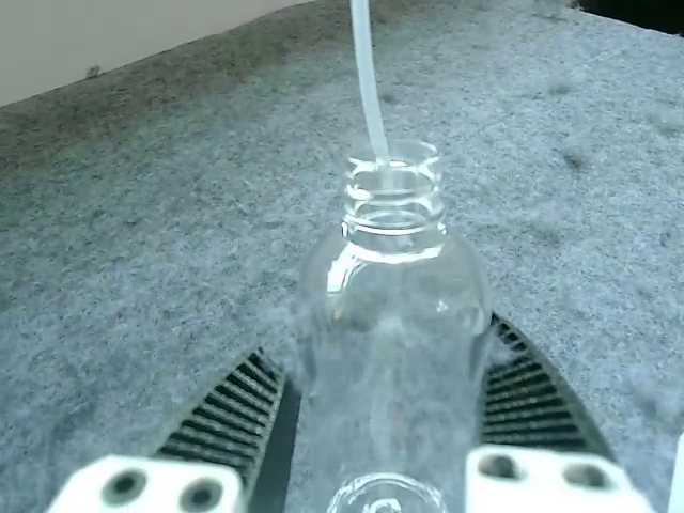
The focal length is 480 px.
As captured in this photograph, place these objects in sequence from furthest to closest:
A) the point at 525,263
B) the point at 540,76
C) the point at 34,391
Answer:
the point at 540,76 → the point at 525,263 → the point at 34,391

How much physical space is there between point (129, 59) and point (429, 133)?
0.957 feet

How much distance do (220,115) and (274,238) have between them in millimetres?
154

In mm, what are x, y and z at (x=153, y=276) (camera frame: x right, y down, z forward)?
(-104, 12, 267)

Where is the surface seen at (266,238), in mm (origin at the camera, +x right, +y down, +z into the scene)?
(-45, -10, 289)

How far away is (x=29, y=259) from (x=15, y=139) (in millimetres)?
140

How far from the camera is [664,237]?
29.2cm

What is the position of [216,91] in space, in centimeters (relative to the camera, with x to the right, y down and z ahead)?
(-10.7, -14.1, 41.6)

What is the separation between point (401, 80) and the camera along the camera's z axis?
43.1 cm

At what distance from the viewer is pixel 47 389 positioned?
0.220 m

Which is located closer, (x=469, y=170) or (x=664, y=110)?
(x=469, y=170)

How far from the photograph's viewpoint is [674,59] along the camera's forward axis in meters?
0.464

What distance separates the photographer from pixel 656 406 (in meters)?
0.214

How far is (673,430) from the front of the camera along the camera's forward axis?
206 mm

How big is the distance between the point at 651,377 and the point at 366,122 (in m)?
0.257

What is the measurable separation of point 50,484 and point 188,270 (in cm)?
11.8

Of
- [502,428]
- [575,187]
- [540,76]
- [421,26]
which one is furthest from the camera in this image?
[421,26]

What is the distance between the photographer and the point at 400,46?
18.99 inches

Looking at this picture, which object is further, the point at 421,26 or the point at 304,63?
the point at 421,26

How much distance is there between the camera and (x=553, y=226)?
0.975ft

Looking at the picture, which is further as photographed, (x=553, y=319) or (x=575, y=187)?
(x=575, y=187)

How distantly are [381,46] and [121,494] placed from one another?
482 mm

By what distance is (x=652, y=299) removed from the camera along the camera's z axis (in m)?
0.257
